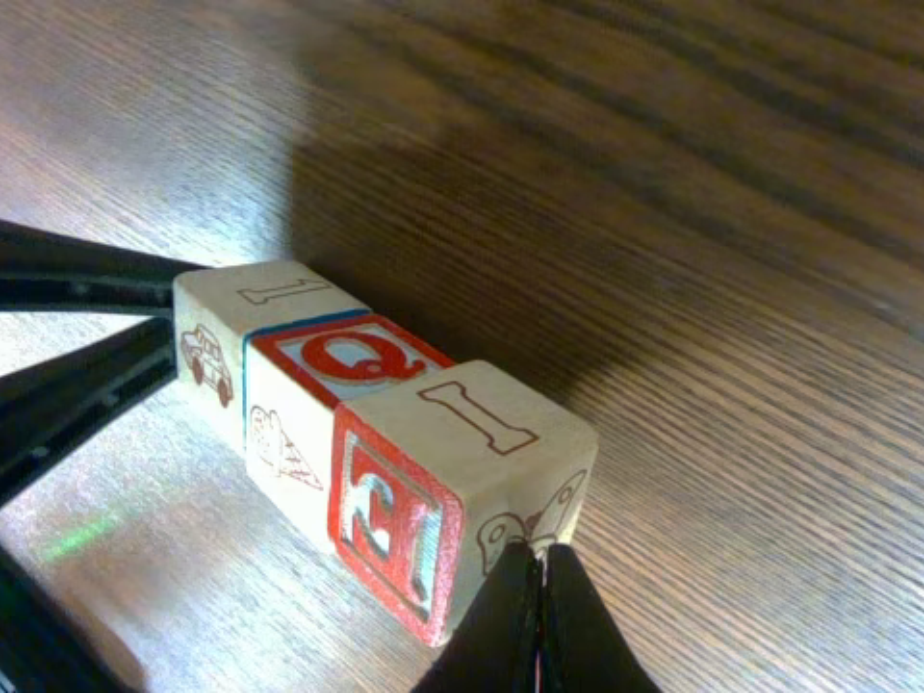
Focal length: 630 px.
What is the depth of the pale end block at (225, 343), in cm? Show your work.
Real span ≈ 3.6 cm
Opposite edges: (185, 386), (299, 264)
Span in pixels = √((299 - 185)² + (386 - 264)²) = 167 px
Distance = focal length × real span / span in pixels = 630 × 3.6 / 167 = 13.6 cm
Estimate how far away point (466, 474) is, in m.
0.09
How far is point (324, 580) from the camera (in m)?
0.19
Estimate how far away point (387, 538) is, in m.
0.10
